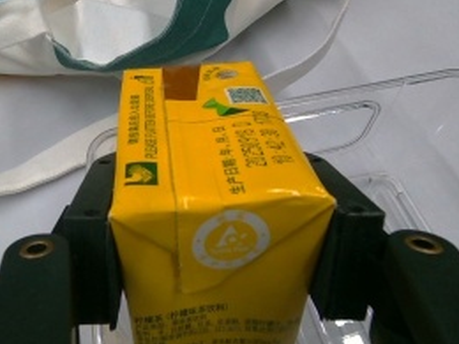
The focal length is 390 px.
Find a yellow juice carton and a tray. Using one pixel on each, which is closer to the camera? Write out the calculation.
Yellow juice carton: pixel (219, 212), depth: about 6.5 cm
Tray: pixel (440, 152), depth: about 22.9 cm
Depths: 6.5 < 22.9
Closer to the camera: yellow juice carton
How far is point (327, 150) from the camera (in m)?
0.230
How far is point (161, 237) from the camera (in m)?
0.067
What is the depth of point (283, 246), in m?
0.071
